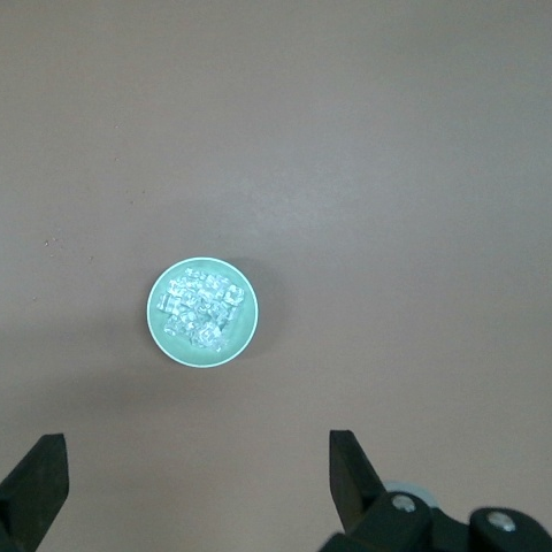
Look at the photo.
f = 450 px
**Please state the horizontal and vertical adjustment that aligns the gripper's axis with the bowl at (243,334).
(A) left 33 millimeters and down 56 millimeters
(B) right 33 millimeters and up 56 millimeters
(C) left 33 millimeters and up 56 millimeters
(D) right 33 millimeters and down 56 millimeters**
(D) right 33 millimeters and down 56 millimeters

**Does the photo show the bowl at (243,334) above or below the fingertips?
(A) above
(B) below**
(A) above

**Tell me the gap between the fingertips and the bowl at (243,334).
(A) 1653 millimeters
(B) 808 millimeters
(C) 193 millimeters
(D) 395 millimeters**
(D) 395 millimeters

